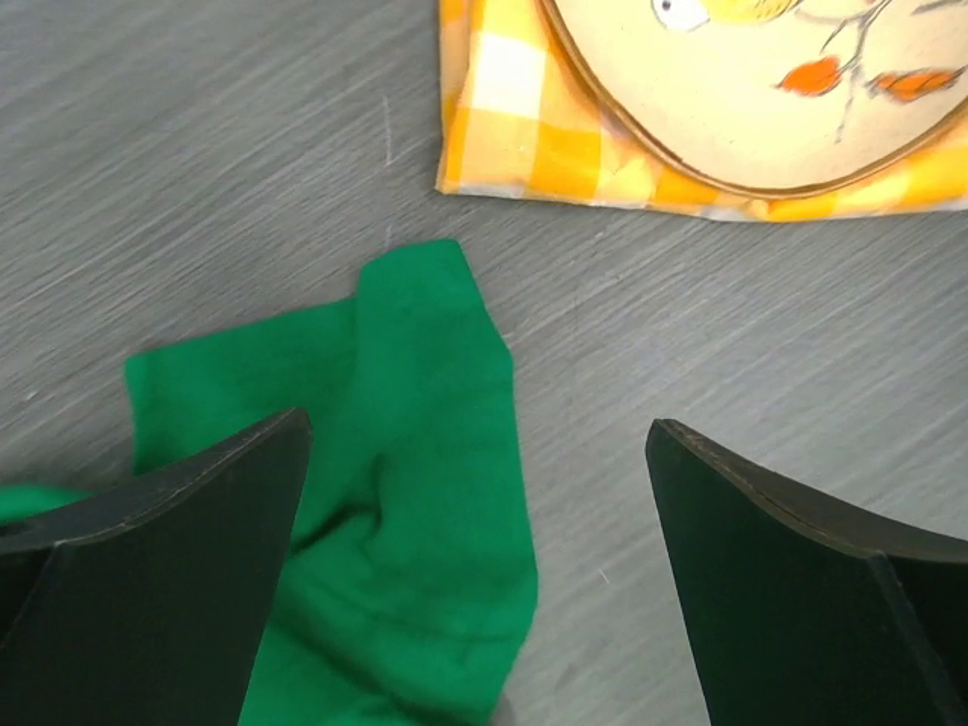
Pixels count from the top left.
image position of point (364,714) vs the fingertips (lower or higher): Lower
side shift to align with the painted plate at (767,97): Right by 11.3 centimetres
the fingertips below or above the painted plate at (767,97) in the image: Below
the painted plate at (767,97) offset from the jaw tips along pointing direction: 14.7 centimetres
